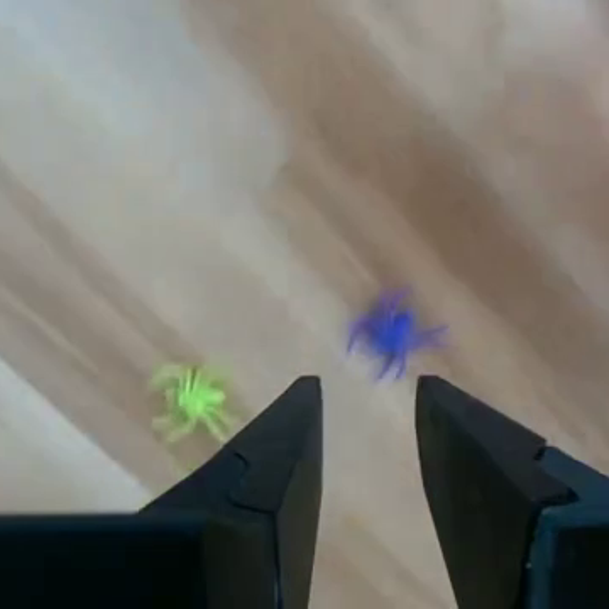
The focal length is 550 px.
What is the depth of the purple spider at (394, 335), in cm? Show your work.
Actual size ≈ 2.2 cm
Edge pixels: (368, 309), (411, 353)
Apparent size = sqrt((411 - 368)^2 + (353 - 309)^2) = 62 px
Distance = focal length * actual size / apparent size = 550 * 2.2 / 62 = 19.5 cm
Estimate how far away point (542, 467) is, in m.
0.068
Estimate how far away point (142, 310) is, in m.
0.192
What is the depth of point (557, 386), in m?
0.194
